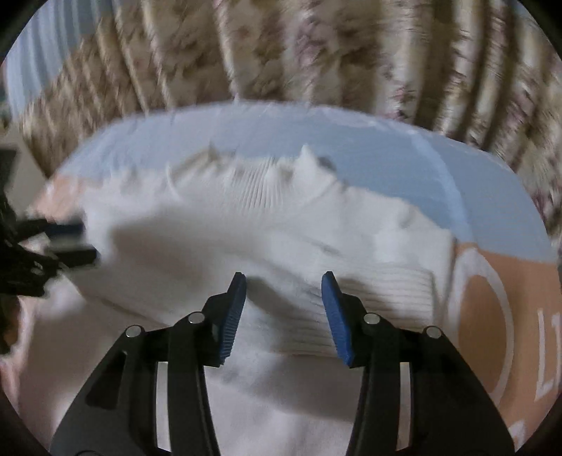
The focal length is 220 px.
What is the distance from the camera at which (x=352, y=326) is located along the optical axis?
73 mm

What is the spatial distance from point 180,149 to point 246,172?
0.138 metres

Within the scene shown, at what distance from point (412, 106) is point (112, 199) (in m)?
0.576

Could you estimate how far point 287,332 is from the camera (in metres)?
0.119

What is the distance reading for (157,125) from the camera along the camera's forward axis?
13.70 inches

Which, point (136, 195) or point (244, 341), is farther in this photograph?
point (136, 195)

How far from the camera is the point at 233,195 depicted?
0.197 metres

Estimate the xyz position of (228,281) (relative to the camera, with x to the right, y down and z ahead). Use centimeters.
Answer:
(-3.7, 4.0, 14.5)

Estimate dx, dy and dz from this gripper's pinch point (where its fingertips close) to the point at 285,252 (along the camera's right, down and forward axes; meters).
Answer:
(0.001, -0.016, 0.027)

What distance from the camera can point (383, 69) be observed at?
36.3 centimetres

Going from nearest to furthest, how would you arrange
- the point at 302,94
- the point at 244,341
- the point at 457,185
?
1. the point at 244,341
2. the point at 457,185
3. the point at 302,94

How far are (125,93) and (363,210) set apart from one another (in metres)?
0.848

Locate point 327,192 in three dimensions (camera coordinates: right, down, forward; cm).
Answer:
(4.0, -2.8, 18.4)

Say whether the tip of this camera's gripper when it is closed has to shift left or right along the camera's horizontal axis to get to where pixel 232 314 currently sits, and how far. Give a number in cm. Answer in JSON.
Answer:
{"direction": "left", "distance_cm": 2.3}

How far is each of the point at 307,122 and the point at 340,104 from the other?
26.1cm

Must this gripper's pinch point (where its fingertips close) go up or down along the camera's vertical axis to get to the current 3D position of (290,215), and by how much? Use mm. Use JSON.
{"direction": "up", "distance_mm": 44}

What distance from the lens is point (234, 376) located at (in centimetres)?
10.3

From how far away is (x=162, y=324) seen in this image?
123 mm

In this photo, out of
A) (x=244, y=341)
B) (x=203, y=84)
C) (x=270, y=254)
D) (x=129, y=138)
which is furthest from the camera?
(x=203, y=84)

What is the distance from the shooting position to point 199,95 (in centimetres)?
55.7

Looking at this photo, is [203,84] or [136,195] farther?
[203,84]

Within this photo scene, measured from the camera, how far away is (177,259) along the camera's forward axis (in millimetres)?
159

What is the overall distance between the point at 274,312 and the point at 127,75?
85.2cm

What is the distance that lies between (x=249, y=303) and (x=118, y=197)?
21.2 centimetres

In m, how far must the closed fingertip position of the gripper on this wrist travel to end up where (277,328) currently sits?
0.028

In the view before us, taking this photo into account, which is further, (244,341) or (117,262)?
(117,262)

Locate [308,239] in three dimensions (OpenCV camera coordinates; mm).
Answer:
(20, 11, 161)
